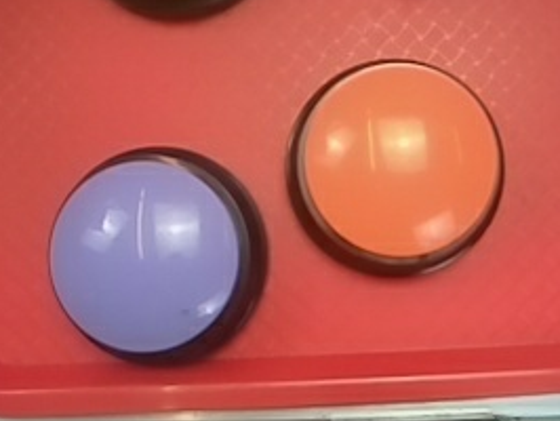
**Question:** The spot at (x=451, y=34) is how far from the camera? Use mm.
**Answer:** Approx. 288 mm

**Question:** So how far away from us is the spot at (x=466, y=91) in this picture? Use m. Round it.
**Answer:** Approx. 0.25 m

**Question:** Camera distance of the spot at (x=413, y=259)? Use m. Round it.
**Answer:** Approx. 0.25 m

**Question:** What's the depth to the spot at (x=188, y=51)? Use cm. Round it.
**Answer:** Approx. 30 cm

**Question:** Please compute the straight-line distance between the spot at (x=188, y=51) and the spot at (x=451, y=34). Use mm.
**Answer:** Approx. 110 mm

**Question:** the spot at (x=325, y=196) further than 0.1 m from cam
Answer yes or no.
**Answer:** Yes

